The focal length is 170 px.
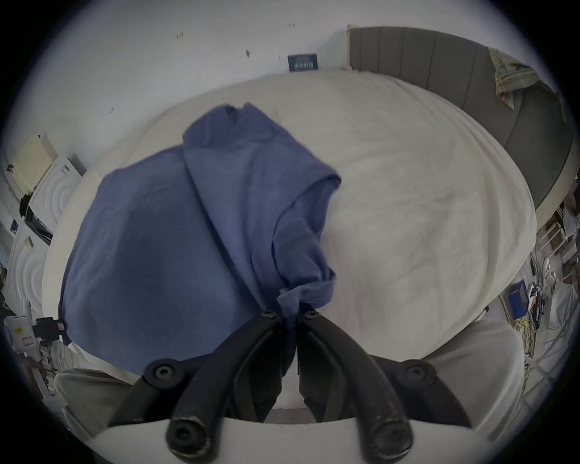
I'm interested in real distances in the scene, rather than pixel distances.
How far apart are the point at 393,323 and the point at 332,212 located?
11.6 centimetres

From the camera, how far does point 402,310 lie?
0.373 feet

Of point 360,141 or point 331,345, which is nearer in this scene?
point 331,345

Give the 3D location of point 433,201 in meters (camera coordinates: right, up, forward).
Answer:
(0.169, 0.036, 0.154)

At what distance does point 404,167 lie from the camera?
0.185 metres

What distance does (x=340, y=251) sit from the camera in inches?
5.68

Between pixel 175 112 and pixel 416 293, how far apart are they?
980 mm

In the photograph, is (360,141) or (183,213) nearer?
(183,213)

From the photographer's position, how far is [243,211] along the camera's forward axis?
16.4 centimetres

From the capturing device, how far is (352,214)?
0.526 ft

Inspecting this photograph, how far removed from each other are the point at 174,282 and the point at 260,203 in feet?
0.398

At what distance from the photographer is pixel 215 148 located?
218 mm

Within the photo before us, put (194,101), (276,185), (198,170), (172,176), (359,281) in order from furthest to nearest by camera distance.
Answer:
(194,101)
(172,176)
(198,170)
(276,185)
(359,281)

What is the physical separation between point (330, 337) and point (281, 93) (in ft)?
1.771

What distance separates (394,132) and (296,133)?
0.172 metres

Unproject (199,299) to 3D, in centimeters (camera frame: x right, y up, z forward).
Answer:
(-8.3, -6.2, 13.7)

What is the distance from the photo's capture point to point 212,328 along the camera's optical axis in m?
0.127

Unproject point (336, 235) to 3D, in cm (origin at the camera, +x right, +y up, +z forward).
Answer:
(4.2, -0.3, 15.2)

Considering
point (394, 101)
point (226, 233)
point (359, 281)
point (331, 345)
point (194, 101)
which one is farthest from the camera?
point (194, 101)

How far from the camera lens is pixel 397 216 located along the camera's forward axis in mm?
153

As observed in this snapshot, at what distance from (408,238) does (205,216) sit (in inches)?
8.48

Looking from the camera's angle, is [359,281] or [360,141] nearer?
[359,281]

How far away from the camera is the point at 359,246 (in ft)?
0.473
